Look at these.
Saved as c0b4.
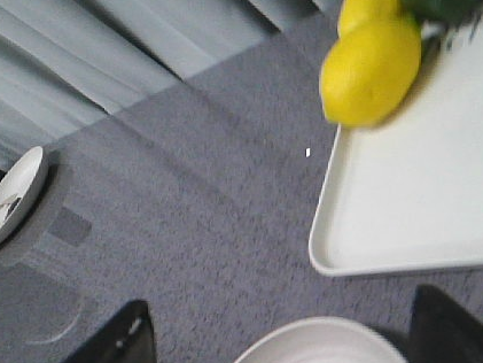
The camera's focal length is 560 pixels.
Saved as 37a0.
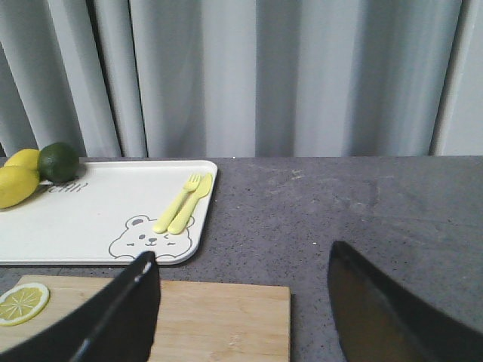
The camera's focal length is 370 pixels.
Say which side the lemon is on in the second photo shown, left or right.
left
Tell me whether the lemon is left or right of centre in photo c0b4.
right
